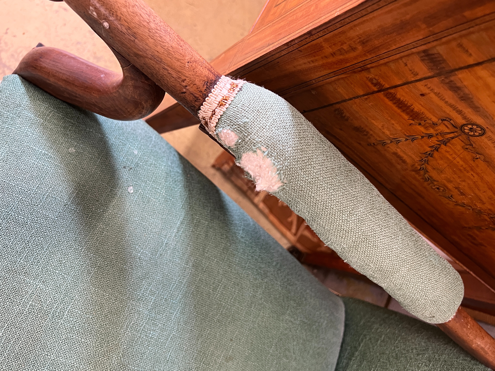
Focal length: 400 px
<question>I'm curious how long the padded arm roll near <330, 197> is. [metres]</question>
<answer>0.238 m</answer>
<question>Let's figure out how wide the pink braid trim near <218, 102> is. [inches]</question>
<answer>0.6 in</answer>
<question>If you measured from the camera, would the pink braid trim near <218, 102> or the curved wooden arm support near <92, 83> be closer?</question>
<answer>the pink braid trim</answer>
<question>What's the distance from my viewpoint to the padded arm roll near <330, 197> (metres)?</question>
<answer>0.284 m</answer>
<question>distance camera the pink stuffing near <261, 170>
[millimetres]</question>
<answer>279 mm</answer>
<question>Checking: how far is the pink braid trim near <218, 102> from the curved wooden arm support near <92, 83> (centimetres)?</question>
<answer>12.3 cm</answer>
